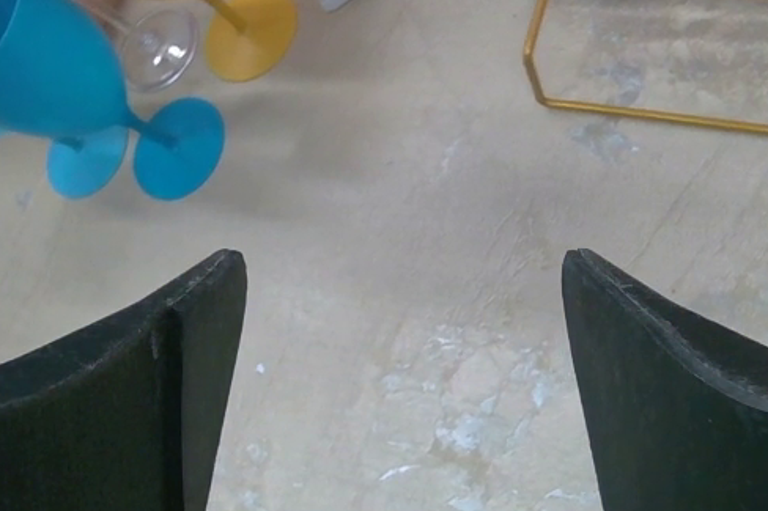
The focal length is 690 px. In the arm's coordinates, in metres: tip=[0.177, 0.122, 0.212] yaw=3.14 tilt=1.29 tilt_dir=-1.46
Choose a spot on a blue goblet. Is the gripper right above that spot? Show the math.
Blue goblet: pixel (2, 47)
Going straight down, the gripper lands at: (569, 368)
Error right in the image ≈ -0.211 m
Error up in the image ≈ 0.131 m
Image right, in the arm's axes = (cos(yaw), sin(yaw)) = (cos(3.14), sin(3.14)) = (-1.000, 0.002)
Image up, in the arm's axes = (-sin(yaw), cos(yaw)) = (-0.002, -1.000)
Move = error right × image right + error up × image up = -0.211 × (-1.000, 0.002) + 0.131 × (-0.002, -1.000) = (0.211, -0.131) m
Goal = tip + move = (0.177, 0.122) + (0.211, -0.131) = (0.388, -0.009) m
Length of the move = √(0.211² + (-0.131)²) = 0.248 m
Lined up (within 0.02 m)? 0.248 ≥ 0.02, so no
